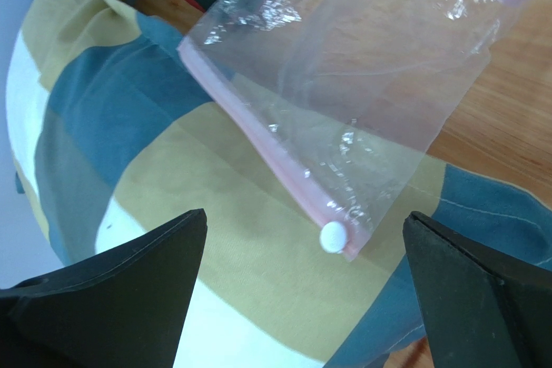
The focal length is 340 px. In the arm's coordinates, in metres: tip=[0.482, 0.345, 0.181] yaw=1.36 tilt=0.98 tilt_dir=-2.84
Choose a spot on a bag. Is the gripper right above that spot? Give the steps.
Bag: pixel (337, 69)
Going straight down, the gripper lands at: (358, 201)
Offset right in the picture ≈ -0.064 m
Offset up in the picture ≈ 0.098 m
Picture right, in the arm's axes = (cos(yaw), sin(yaw)) = (cos(1.36), sin(1.36)) = (0.209, 0.978)
Picture up, in the arm's axes = (-sin(yaw), cos(yaw)) = (-0.978, 0.209)
Move = offset right × picture right + offset up × picture up = -0.064 × (0.209, 0.978) + 0.098 × (-0.978, 0.209) = (-0.109, -0.042) m
New position = tip + move = (0.482, 0.345) + (-0.109, -0.042) = (0.373, 0.303) m
Length of the move = √((-0.109)² + (-0.042)²) = 0.117 m
Lined up (within 0.02 m)? 0.117 ≥ 0.02, so no
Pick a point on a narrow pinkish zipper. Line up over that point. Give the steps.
Narrow pinkish zipper: pixel (312, 198)
Going straight down, the gripper lands at: (358, 201)
Offset right in the picture ≈ -0.025 m
Offset up in the picture ≈ 0.002 m
Picture right, in the arm's axes = (cos(yaw), sin(yaw)) = (cos(1.36), sin(1.36)) = (0.209, 0.978)
Picture up, in the arm's axes = (-sin(yaw), cos(yaw)) = (-0.978, 0.209)
Move = offset right × picture right + offset up × picture up = -0.025 × (0.209, 0.978) + 0.002 × (-0.978, 0.209) = (-0.007, -0.024) m
New position = tip + move = (0.482, 0.345) + (-0.007, -0.024) = (0.475, 0.321) m
Length of the move = √((-0.007)² + (-0.024)²) = 0.025 m
Lined up to begin with (within 0.02 m)? 0.025 ≥ 0.02, so no
